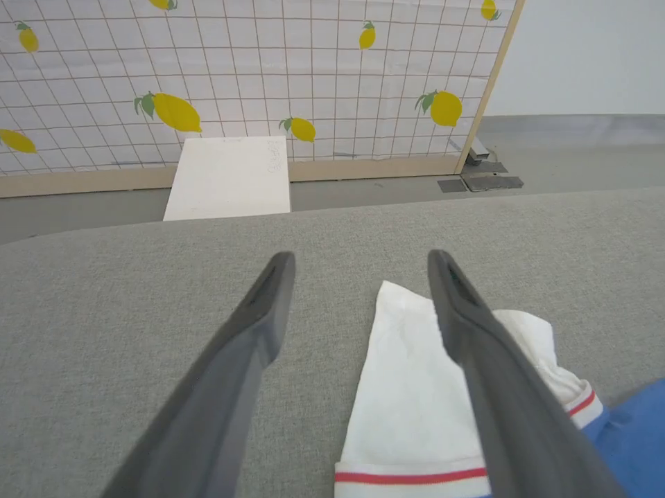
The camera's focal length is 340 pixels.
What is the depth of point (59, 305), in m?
0.241
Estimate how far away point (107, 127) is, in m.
0.689
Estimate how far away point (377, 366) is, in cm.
21.8
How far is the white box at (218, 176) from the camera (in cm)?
67.1
